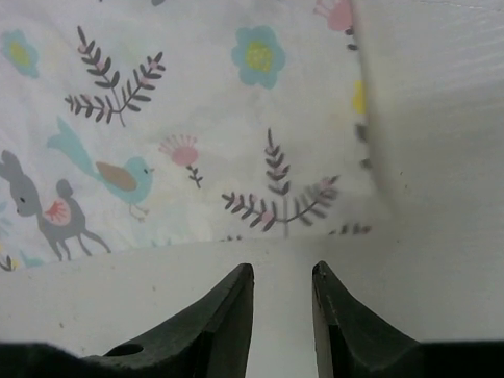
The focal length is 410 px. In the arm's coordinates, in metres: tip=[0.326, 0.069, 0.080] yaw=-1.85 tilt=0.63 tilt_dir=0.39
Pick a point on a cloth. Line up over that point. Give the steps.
Cloth: pixel (152, 104)
Spot straight below the gripper: (333, 216)
Offset right in the image ≈ -0.096 m
Offset up in the image ≈ 0.049 m
Image right, in the arm's axes = (cos(yaw), sin(yaw)) = (cos(-1.85), sin(-1.85)) = (-0.276, -0.961)
Image up, in the arm's axes = (-sin(yaw), cos(yaw)) = (0.961, -0.276)
Move = offset right · image right + offset up · image up = -0.096 · (-0.276, -0.961) + 0.049 · (0.961, -0.276) = (0.074, 0.079) m
New position = tip + move = (0.326, 0.069) + (0.074, 0.079) = (0.400, 0.148) m
Length of the move = √(0.074² + 0.079²) = 0.108 m
Lined up already (within 0.02 m)? 0.108 ≥ 0.02, so no
